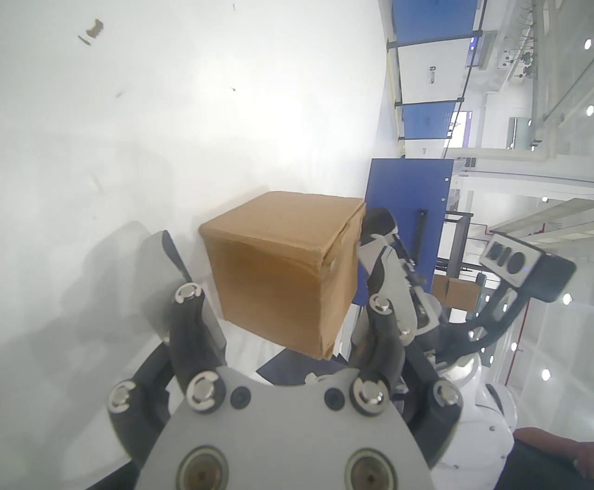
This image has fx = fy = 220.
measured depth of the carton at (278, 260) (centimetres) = 11
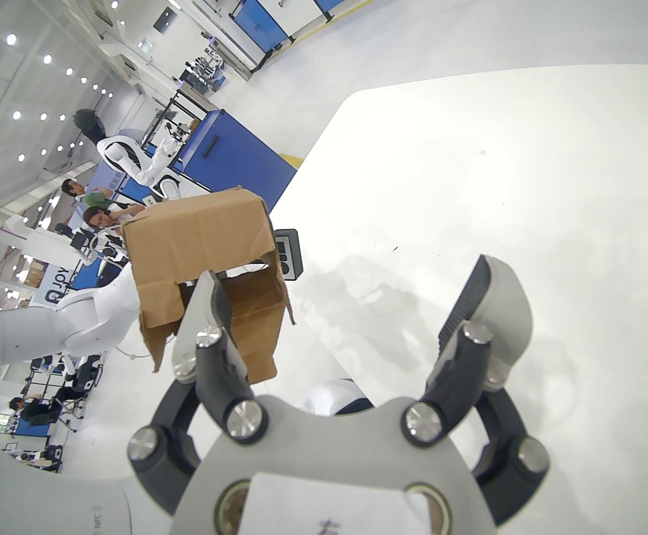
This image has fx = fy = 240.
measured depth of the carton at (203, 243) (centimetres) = 14
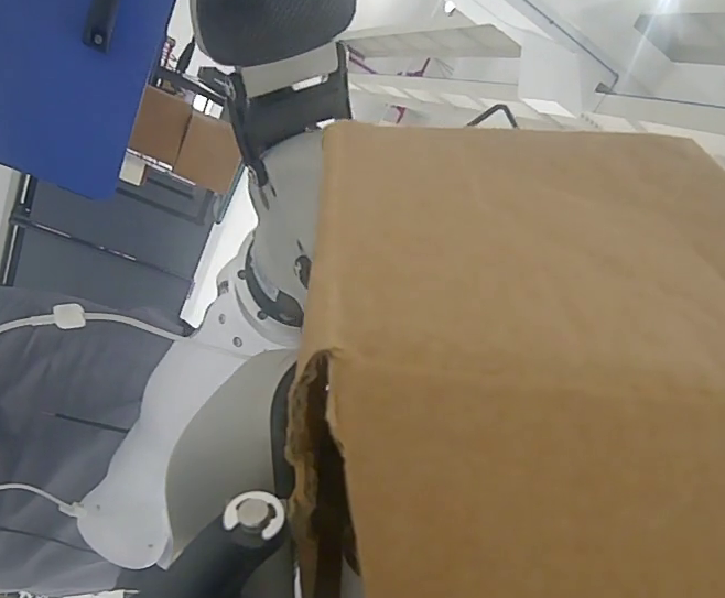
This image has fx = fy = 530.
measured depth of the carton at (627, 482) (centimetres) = 7
